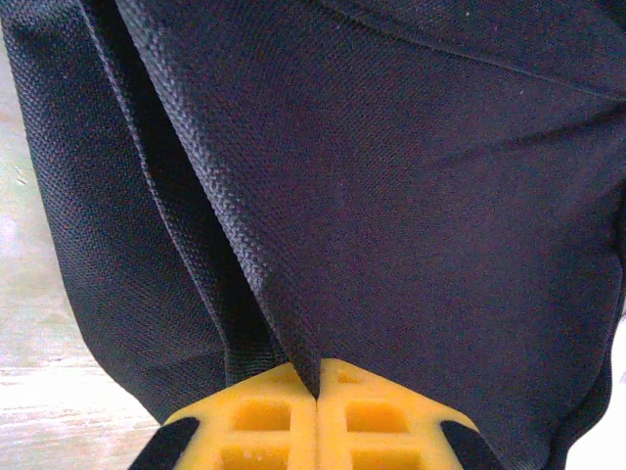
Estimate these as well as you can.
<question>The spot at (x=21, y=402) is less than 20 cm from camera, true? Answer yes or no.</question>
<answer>yes</answer>
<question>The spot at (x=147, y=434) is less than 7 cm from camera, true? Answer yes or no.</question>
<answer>no</answer>
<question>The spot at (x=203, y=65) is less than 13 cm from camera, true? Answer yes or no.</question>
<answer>yes</answer>
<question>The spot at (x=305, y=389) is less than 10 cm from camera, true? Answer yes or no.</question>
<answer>yes</answer>
